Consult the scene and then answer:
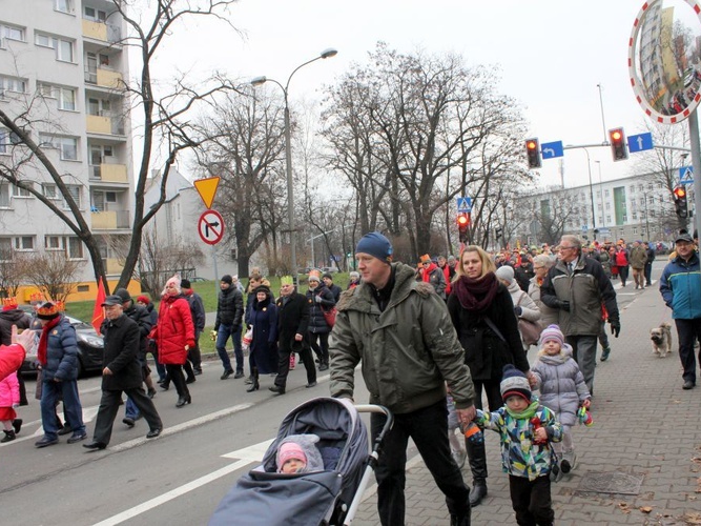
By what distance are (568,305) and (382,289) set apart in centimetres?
406

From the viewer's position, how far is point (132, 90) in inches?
674

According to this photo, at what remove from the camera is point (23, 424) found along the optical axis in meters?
9.50

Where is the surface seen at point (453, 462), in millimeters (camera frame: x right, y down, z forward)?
(633, 1223, 3936)

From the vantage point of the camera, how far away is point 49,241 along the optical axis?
40.8m

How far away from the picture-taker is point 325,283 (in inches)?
535

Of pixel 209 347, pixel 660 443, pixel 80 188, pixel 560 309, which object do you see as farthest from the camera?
pixel 80 188

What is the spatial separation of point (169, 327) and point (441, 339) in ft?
22.6

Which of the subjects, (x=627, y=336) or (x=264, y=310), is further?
(x=627, y=336)

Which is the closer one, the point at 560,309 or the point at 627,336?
the point at 560,309

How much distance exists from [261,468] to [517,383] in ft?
5.55

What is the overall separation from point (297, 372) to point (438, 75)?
88.3 ft

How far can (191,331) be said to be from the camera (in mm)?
9615

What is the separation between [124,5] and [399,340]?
17804 millimetres

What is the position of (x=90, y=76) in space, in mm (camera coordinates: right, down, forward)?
(-17904, -12866, 44264)

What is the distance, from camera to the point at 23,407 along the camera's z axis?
428 inches

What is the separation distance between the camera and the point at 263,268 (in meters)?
51.3

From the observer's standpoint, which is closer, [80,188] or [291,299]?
[291,299]

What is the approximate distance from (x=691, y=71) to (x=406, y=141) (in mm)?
33805

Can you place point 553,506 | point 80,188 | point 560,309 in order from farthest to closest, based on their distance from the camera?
point 80,188, point 560,309, point 553,506

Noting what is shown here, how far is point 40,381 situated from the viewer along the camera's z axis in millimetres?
8534

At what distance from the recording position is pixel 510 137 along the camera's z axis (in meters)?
37.3

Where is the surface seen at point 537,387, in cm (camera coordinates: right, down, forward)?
(157, 105, 538)
